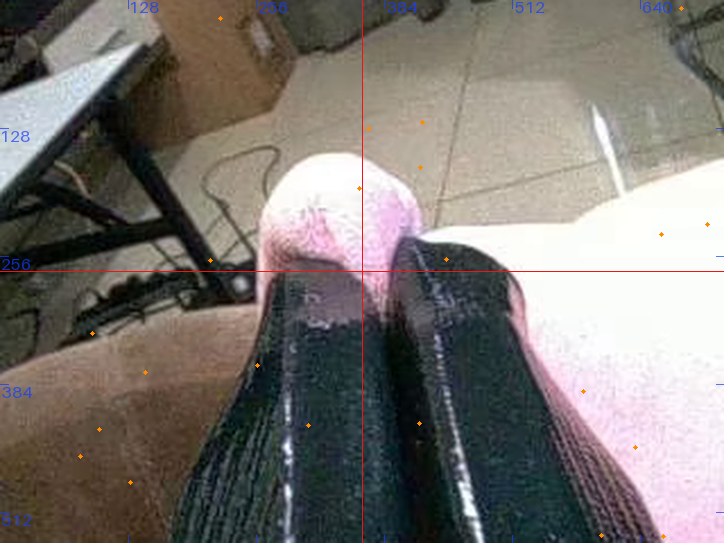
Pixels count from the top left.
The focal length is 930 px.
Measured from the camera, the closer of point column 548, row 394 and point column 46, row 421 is point column 548, row 394.
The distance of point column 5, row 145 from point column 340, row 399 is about 100 cm.
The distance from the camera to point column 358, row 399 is 7 cm.
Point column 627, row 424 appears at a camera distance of 12 cm.
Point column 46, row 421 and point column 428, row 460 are 50 cm apart.
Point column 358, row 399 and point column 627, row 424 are 6 cm apart.
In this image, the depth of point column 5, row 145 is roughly 98 cm.
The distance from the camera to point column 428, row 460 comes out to 7 cm.
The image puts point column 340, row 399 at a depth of 7 cm.
